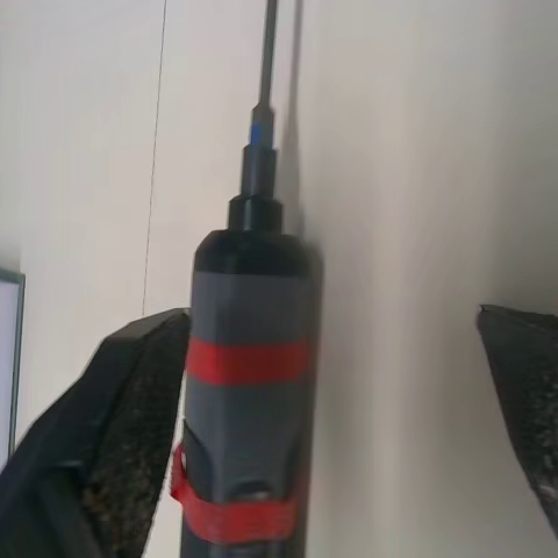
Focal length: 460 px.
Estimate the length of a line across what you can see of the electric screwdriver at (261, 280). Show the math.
Physical size ≈ 3.6 cm
Edge pixels: (192, 276), (321, 285)
Size in pixels = √((321 − 192)² + (285 − 276)²) = 129 px
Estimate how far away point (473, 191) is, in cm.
9.8
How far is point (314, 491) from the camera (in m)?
0.126
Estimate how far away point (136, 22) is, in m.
0.205
